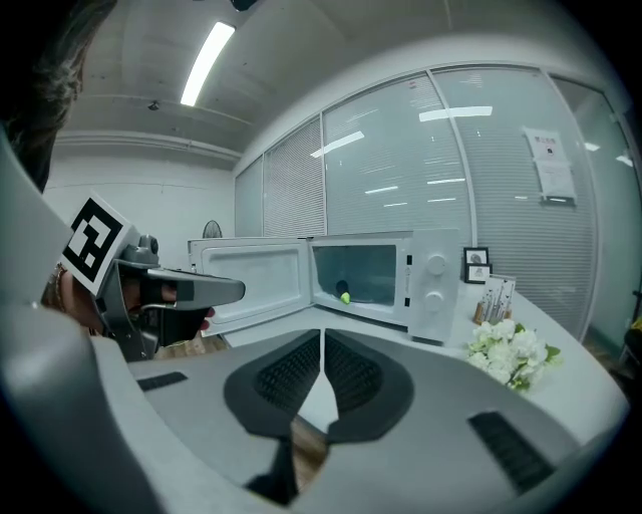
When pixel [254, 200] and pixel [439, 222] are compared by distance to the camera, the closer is pixel [439, 222].
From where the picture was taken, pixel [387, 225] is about 989 mm away.
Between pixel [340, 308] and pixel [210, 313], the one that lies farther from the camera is pixel [340, 308].
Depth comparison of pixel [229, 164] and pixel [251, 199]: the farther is pixel [229, 164].
